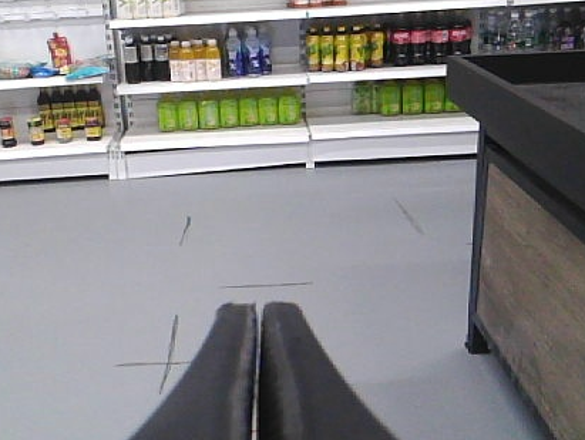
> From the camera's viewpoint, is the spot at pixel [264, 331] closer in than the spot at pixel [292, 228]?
yes
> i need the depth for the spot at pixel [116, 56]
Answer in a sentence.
It's roughly 3.3 m from the lens.
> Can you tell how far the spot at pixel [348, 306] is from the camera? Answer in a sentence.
The depth is 2.0 m.
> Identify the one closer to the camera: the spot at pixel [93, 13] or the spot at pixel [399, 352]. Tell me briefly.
Going with the spot at pixel [399, 352].
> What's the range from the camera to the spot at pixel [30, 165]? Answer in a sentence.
That's 3.1 m.
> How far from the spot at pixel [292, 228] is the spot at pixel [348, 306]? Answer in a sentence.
The distance is about 0.6 m.
